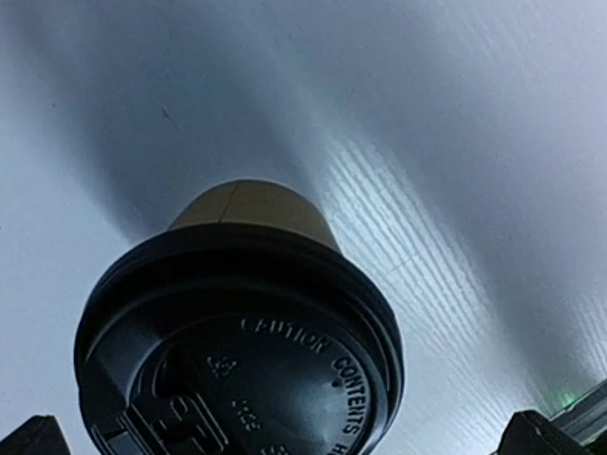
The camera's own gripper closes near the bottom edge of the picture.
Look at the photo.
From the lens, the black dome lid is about 0.113 metres away.
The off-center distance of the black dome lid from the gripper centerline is 0.010 metres to the left.
